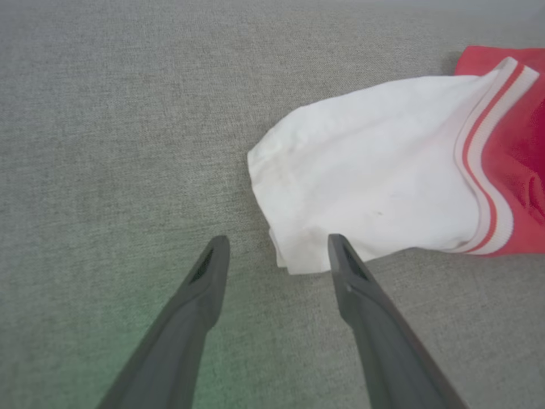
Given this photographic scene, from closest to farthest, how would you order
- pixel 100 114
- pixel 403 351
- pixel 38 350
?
pixel 403 351 < pixel 38 350 < pixel 100 114

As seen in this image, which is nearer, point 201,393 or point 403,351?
point 403,351

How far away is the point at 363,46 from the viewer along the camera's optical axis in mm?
199

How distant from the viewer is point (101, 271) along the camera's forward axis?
119 mm

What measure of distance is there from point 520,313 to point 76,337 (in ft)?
0.680

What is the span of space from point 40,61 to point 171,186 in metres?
0.114

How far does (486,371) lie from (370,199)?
10.1 centimetres

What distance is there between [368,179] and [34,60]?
19.5 centimetres

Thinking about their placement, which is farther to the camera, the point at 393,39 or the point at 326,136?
the point at 393,39

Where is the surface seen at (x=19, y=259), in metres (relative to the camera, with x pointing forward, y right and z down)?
(0.116, -0.105, 0.023)

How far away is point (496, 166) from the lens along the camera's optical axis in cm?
13.4

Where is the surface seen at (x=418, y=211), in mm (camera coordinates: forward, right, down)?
(118, 62, 3)

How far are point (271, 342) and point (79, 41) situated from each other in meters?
0.200

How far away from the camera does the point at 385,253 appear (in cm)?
11.8

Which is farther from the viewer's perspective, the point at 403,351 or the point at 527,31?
the point at 527,31

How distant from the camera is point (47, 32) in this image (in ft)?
0.543

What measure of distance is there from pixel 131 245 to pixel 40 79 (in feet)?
0.369

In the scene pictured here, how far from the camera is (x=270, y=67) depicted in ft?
0.578

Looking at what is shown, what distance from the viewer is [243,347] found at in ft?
0.377

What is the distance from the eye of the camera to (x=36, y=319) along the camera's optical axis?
11.0 cm

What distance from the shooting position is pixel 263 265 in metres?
0.127

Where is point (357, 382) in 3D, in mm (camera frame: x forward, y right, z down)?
(116, 36, 74)

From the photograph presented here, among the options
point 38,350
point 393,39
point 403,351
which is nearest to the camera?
point 403,351
